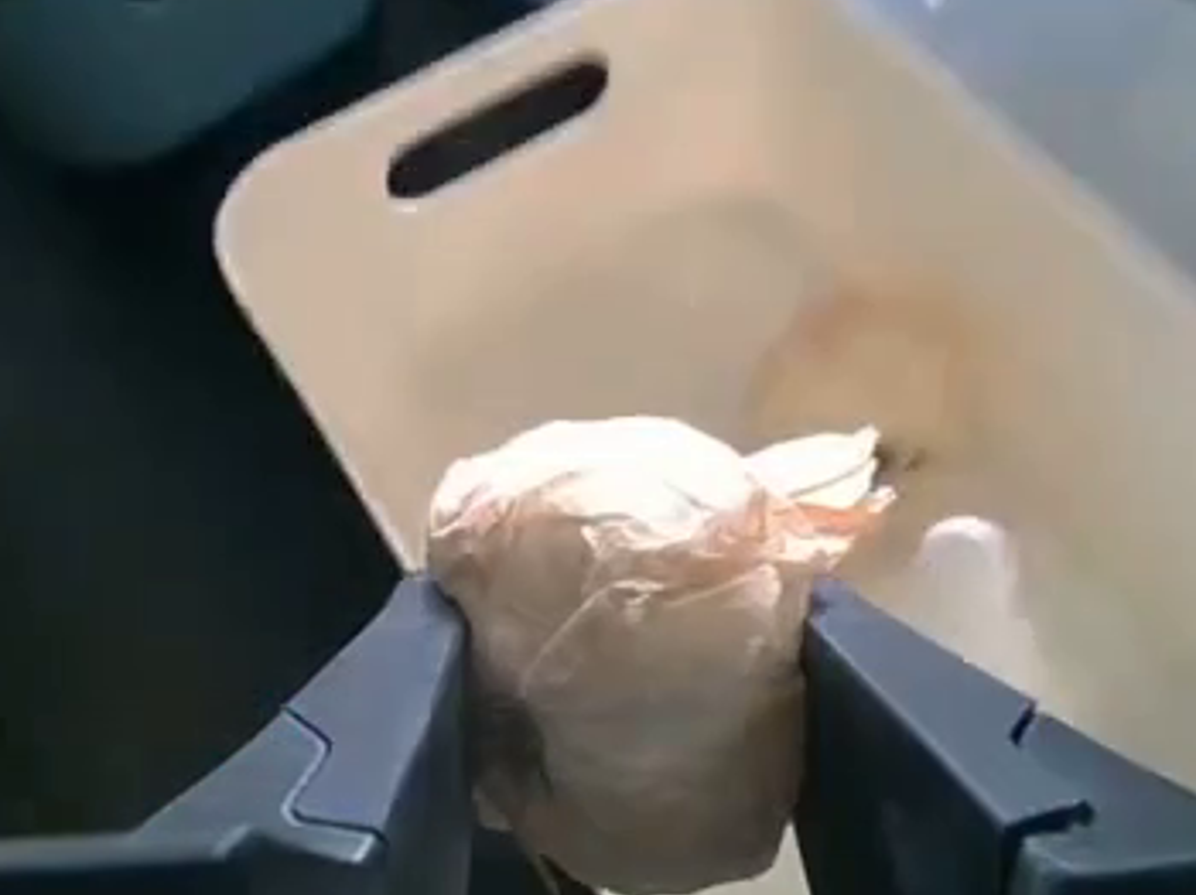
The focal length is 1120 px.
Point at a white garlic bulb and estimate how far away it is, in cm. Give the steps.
Pixel: (627, 585)
Edge pixels: (661, 418), (661, 893)
Apparent span = 893 - 418 = 475 px
Physical span ≈ 4.0 cm
Distance from the camera = focal length * physical span / apparent span = 1120 * 4.0 / 475 = 9.4 cm
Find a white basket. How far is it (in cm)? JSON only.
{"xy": [1143, 432], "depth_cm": 20.8}
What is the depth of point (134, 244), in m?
0.313
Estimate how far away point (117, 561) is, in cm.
26.8
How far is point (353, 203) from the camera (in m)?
0.232
